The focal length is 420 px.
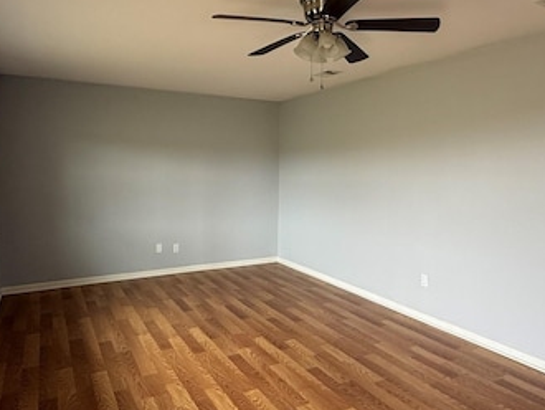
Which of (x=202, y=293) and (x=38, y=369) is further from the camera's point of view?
(x=202, y=293)

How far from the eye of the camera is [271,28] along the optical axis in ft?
9.68

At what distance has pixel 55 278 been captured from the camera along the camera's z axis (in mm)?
5088

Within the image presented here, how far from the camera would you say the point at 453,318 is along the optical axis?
3746 millimetres

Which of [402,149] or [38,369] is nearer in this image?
[38,369]

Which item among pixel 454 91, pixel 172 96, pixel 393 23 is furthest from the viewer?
pixel 172 96

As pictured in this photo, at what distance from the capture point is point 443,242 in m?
3.80

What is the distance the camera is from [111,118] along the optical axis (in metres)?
5.18

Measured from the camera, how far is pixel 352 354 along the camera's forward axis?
331cm

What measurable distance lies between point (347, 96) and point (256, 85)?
1.09 m

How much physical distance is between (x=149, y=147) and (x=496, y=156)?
399 centimetres

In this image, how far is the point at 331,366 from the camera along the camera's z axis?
123 inches

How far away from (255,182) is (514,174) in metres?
3.66

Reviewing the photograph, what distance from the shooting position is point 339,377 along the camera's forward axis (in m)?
2.95

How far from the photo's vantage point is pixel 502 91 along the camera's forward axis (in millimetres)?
3222

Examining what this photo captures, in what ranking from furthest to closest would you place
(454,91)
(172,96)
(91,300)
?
1. (172,96)
2. (91,300)
3. (454,91)

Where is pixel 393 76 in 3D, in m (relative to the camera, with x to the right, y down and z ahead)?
(1.26, -1.32, 4.23)

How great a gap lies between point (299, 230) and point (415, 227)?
2.08 meters

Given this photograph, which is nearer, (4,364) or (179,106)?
(4,364)

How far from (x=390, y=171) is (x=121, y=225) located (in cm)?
331

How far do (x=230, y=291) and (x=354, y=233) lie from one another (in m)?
1.57

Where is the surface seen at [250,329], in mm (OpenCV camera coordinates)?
(-182, 1082, 3809)

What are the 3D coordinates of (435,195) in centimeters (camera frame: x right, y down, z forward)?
(152, -9, 387)
